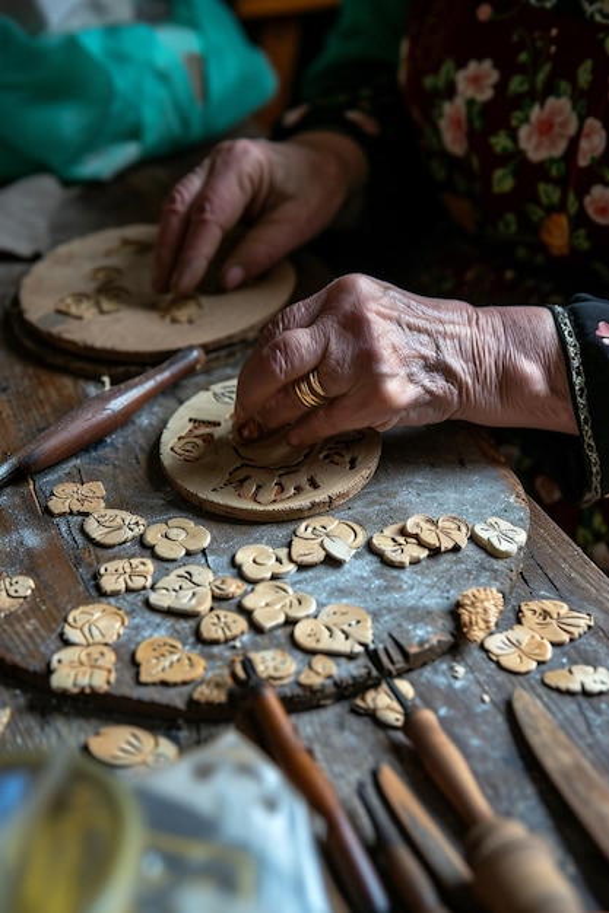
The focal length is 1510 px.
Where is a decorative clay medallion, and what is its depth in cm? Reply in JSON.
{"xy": [260, 464], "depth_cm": 92.3}
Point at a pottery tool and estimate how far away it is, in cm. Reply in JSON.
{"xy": [488, 832], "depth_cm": 66.4}
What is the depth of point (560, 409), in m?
0.916
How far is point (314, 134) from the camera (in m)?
1.198
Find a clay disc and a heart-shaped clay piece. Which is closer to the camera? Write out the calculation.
Clay disc: pixel (127, 304), depth ≈ 109.6 cm
Heart-shaped clay piece: pixel (167, 662), depth ≈ 78.1 cm
Depths: 78.1 < 109.6
Closer: heart-shaped clay piece
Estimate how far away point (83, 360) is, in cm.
105.3
